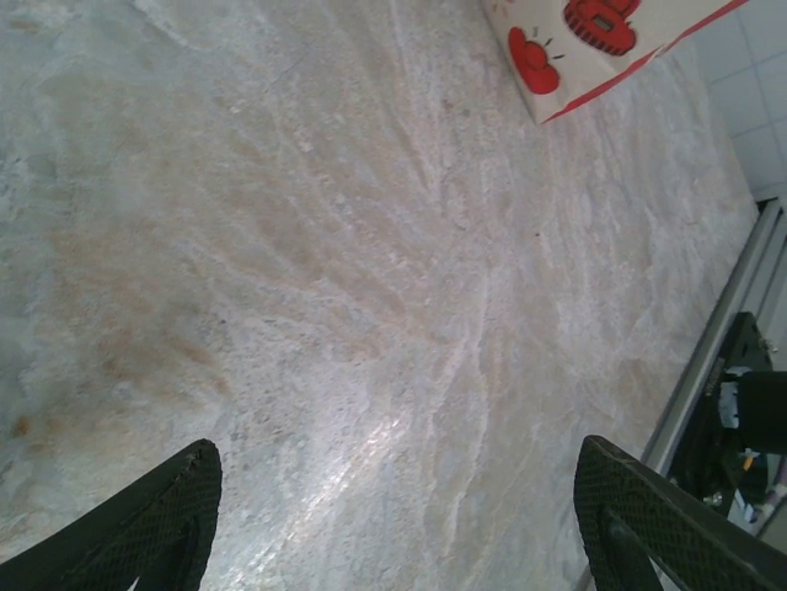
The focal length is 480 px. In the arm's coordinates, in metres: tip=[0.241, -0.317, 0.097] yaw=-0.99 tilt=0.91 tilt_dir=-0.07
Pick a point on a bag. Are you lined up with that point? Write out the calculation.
Bag: at (569, 49)
Going straight down, the gripper lands at: (241, 436)
Gap right in the image ≈ 0.147 m
Gap up in the image ≈ 0.189 m
Image right, in the arm's axes = (cos(yaw), sin(yaw)) = (cos(-0.99), sin(-0.99)) = (0.549, -0.836)
Image up, in the arm's axes = (-sin(yaw), cos(yaw)) = (0.836, 0.549)
Move = gap right · image right + gap up · image up = 0.147 · (0.549, -0.836) + 0.189 · (0.836, 0.549) = (0.239, -0.019) m
Goal = tip + move = (0.241, -0.317) + (0.239, -0.019) = (0.480, -0.336) m
Distance to move = √(0.239² + (-0.019)²) = 0.240 m
Lined up (within 0.02 m)? 0.240 ≥ 0.02, so no
